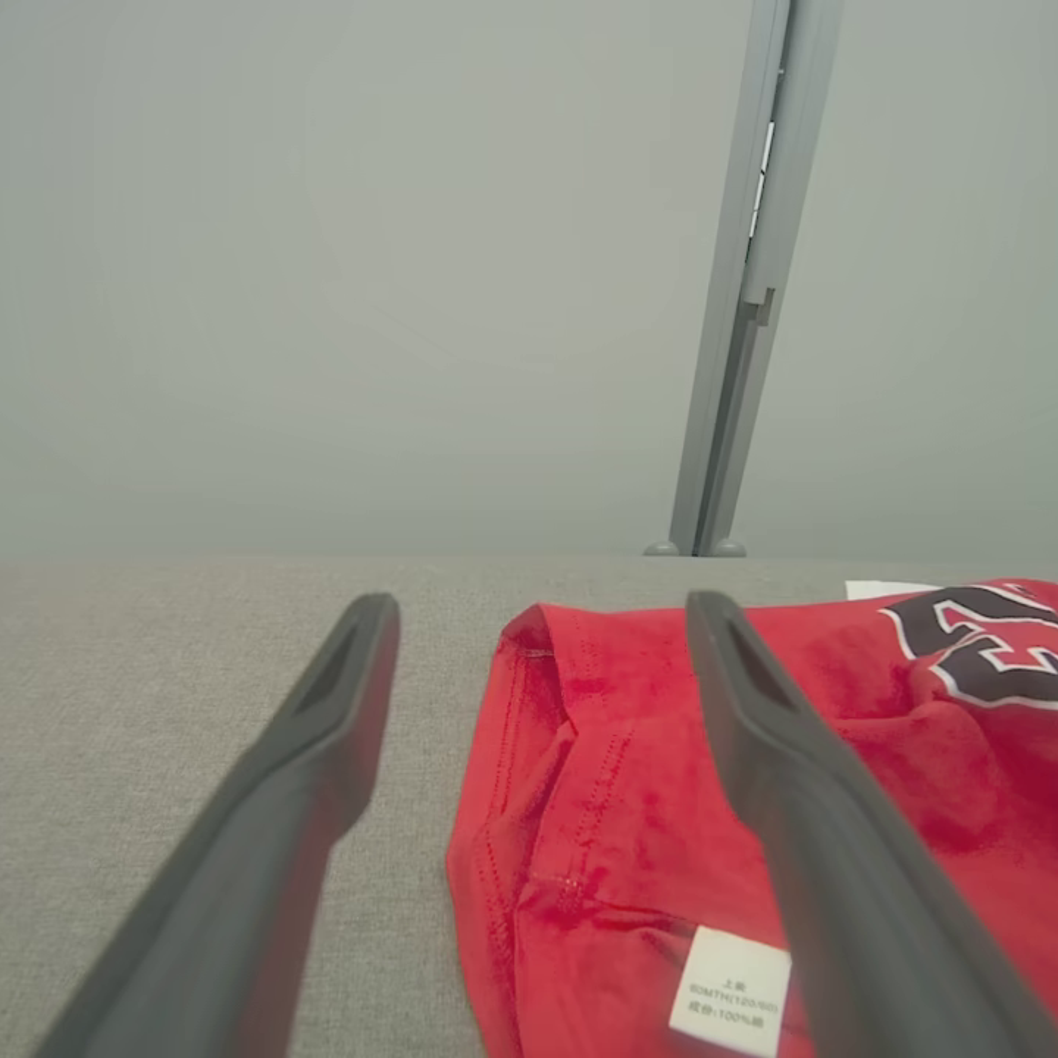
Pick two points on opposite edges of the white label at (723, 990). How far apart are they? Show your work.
Physical size ≈ 2.5 cm
Opposite edges: (680, 977), (783, 1008)
Size in pixels = √((783 − 680)² + (1008 − 977)²) = 108 px
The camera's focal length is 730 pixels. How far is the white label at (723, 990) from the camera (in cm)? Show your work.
Distance from the camera = focal length × physical size / size in pixels = 730 × 2.5 / 108 = 16.9 cm
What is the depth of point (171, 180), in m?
0.55
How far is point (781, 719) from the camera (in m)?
0.08
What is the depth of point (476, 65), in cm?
54.2
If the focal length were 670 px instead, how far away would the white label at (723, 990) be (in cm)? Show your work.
Distance from the camera = focal length × physical size / size in pixels = 670 × 2.5 / 108 = 15.5 cm
